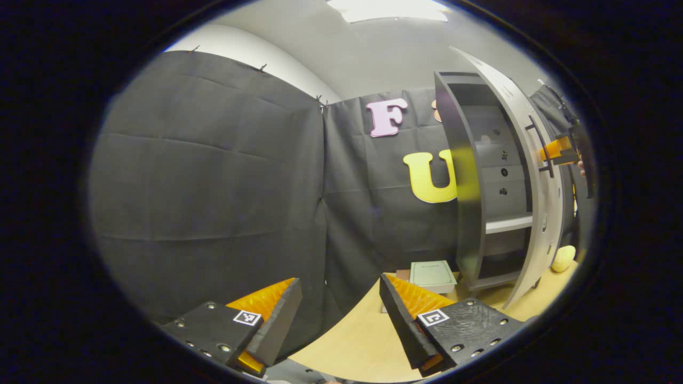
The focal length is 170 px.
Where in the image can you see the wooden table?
(346, 341)

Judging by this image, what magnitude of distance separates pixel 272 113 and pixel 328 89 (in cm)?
189.9

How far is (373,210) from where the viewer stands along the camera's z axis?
0.987m

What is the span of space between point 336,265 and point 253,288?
606 mm

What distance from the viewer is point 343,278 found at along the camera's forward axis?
1.030 m

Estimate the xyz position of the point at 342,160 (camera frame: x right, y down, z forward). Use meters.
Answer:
(0.014, -0.245, 1.085)

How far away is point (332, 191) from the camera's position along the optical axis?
3.524 feet

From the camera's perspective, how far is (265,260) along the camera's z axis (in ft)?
2.169

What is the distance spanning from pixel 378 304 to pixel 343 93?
10.169ft

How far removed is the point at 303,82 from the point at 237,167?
5.489 ft

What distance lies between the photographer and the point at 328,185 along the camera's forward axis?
1.091 metres

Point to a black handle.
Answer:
(534, 126)

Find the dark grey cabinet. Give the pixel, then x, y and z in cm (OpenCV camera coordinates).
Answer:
(469, 187), at (42.7, -2.5, 44.6)

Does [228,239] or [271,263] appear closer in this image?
[228,239]

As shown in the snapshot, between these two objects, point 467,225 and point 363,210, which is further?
point 363,210

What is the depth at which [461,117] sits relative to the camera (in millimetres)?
376

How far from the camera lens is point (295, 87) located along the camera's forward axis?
99.7 cm

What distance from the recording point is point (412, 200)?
883 mm

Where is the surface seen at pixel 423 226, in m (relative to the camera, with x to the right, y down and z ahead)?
(0.453, 0.201, 0.840)

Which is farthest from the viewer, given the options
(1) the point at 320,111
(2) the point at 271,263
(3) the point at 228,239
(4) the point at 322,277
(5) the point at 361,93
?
(5) the point at 361,93
